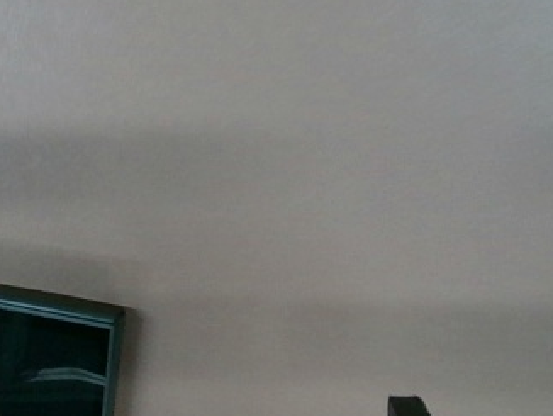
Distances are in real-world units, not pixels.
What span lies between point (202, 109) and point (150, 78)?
0.081 ft

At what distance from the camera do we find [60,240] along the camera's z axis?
275mm

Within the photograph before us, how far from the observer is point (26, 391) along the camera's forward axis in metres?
0.27

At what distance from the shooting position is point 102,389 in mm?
267

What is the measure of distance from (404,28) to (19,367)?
0.673 ft

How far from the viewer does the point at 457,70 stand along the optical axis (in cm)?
25.0

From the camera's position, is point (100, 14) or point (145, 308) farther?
point (145, 308)

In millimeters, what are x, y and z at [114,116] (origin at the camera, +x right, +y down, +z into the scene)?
(-66, -37, 263)

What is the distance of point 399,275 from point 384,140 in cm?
5.5

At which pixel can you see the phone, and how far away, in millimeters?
[34,381], 268 millimeters

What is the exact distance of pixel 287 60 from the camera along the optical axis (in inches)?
9.99

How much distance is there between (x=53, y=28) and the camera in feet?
0.84

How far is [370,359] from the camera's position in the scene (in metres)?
0.28

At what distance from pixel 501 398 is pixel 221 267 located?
125 mm

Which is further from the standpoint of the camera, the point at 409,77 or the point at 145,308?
the point at 145,308

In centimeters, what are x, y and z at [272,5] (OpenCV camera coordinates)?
(-0.2, -7.8, 25.0)

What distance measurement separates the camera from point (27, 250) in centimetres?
27.7

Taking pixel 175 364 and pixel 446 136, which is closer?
pixel 446 136
